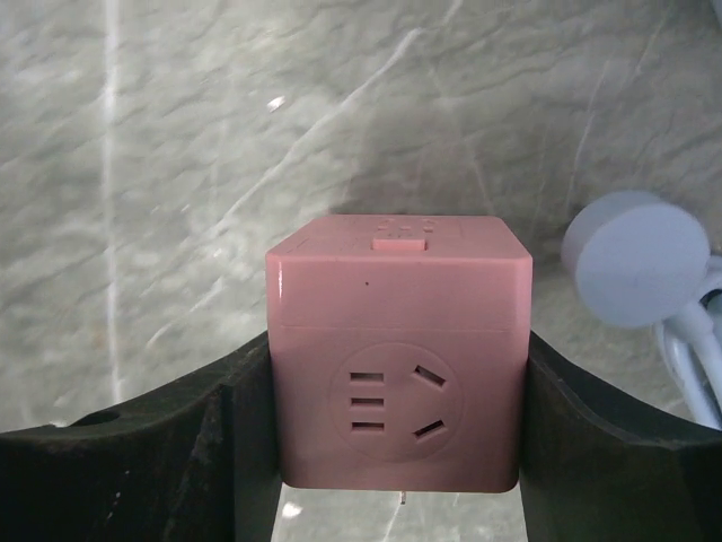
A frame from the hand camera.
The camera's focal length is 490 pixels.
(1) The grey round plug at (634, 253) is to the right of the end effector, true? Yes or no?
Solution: yes
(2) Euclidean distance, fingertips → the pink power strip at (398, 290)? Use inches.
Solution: 2 inches
